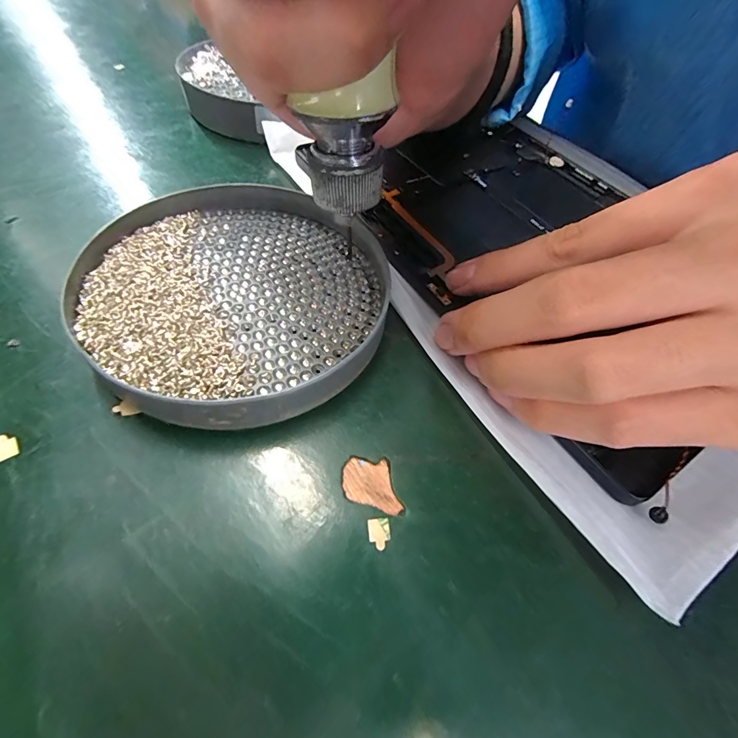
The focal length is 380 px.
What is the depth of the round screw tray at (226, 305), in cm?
15.0
